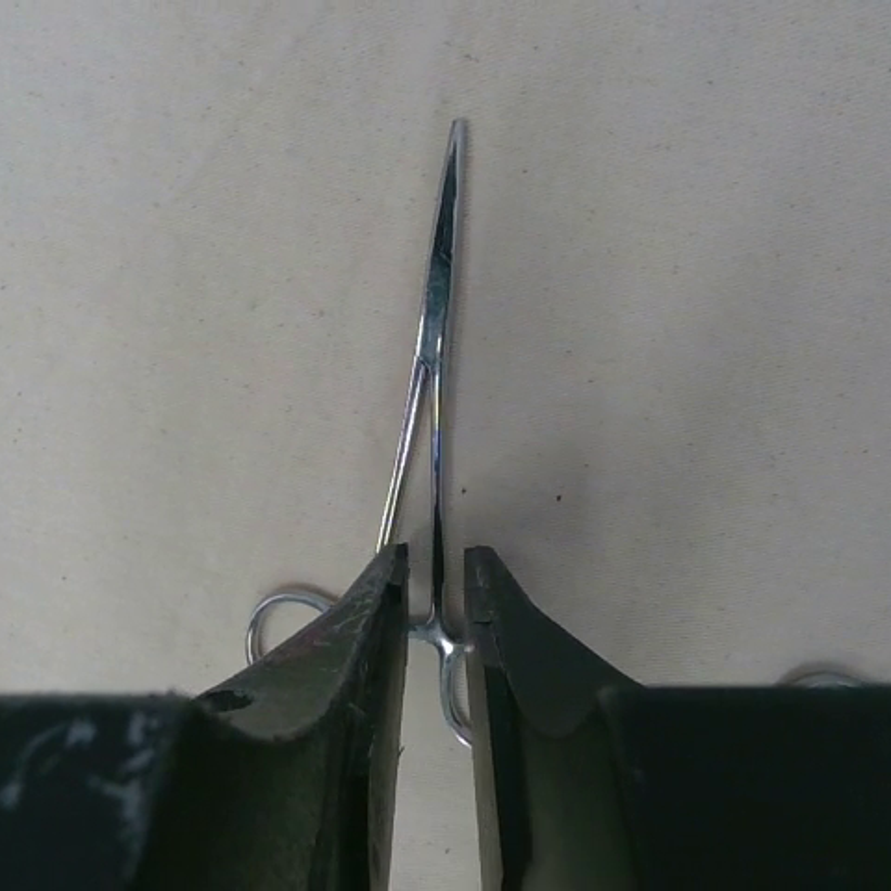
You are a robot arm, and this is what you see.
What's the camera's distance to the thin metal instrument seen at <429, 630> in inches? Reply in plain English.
Somewhere near 6.0 in.
